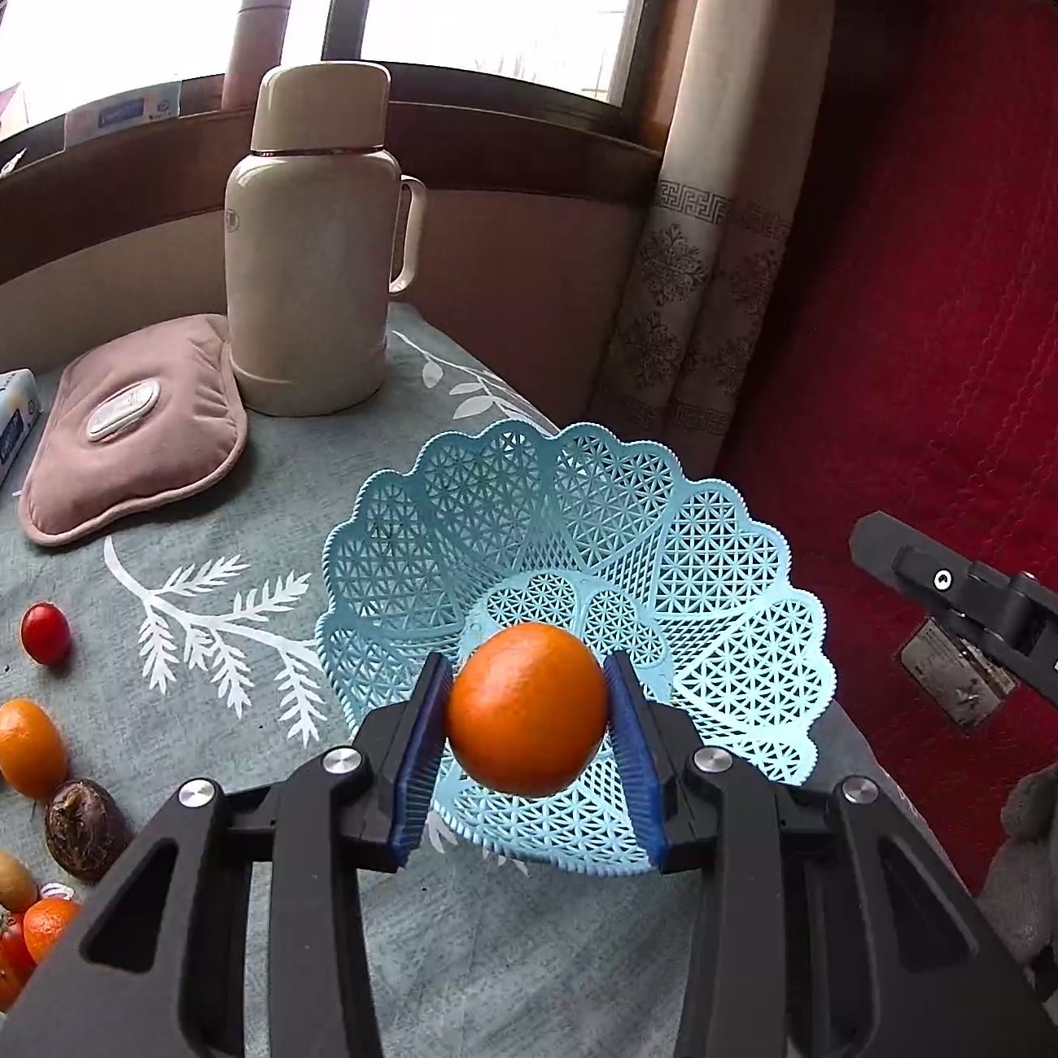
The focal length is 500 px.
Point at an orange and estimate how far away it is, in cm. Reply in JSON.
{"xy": [530, 699], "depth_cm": 9.7}
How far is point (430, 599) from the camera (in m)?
0.227
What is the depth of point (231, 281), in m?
0.261
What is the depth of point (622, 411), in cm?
91.9
